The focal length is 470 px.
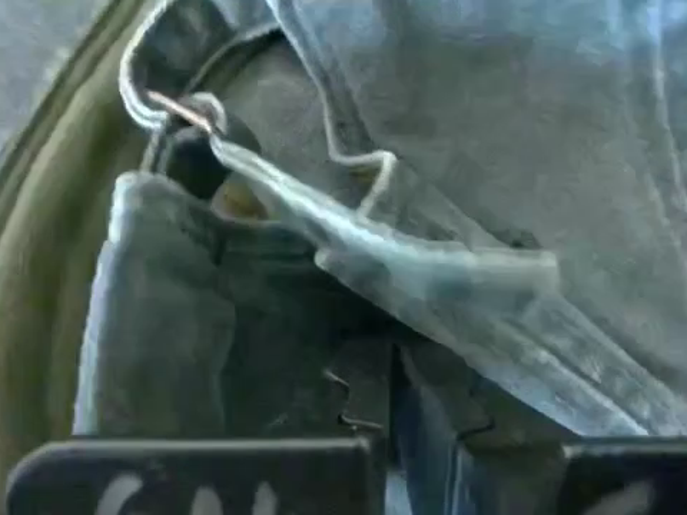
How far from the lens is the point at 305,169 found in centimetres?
11.1

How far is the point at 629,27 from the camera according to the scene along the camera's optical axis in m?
0.123

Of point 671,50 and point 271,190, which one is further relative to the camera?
point 671,50

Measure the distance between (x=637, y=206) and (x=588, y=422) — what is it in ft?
0.187

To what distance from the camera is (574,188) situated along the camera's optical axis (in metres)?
0.118

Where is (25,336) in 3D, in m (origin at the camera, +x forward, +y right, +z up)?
(0.103, -0.071, -0.018)

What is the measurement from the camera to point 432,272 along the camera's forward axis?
90 millimetres

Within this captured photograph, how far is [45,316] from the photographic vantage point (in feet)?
0.345

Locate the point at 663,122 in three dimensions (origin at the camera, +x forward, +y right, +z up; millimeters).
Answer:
(123, 87, 37)

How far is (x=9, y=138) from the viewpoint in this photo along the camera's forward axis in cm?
10.7

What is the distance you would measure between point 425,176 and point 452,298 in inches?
1.36

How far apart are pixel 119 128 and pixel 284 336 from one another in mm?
63

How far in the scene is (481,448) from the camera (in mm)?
54

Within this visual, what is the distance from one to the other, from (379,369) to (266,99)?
2.82 inches

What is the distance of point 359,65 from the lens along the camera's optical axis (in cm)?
11.3

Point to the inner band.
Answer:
[364,272]
